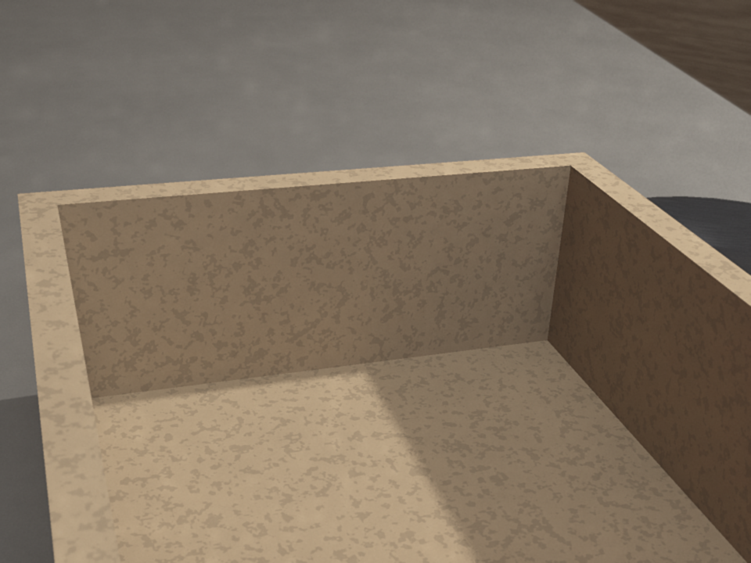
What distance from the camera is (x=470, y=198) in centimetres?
39.2

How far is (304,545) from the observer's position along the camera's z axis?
1.044ft

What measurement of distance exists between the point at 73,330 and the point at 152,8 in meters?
0.656

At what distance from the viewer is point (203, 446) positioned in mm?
359

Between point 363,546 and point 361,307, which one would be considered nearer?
point 363,546

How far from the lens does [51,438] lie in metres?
0.237

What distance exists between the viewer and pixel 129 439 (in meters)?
0.360

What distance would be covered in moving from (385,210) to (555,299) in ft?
0.265

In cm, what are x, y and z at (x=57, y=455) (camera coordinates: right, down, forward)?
(-6.6, 3.6, 23.1)

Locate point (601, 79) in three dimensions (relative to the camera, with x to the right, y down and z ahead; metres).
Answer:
(0.155, -0.139, 0.764)

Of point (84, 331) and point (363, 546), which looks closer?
point (363, 546)

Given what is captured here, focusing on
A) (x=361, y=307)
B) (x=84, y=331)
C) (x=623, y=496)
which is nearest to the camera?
(x=623, y=496)

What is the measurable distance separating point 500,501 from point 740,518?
70mm

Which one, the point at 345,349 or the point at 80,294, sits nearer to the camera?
the point at 80,294

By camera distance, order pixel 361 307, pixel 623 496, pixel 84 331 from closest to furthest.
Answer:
pixel 623 496
pixel 84 331
pixel 361 307

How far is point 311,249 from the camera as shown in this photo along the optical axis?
0.381m

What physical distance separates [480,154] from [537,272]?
0.217 meters

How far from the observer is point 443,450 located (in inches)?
14.28

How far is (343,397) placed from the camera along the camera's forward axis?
0.388 metres

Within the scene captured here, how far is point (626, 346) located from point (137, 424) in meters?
0.165

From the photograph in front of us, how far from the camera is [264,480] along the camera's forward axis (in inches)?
13.55

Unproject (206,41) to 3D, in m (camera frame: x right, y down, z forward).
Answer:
(-0.121, -0.172, 0.803)

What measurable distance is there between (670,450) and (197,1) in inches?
26.26
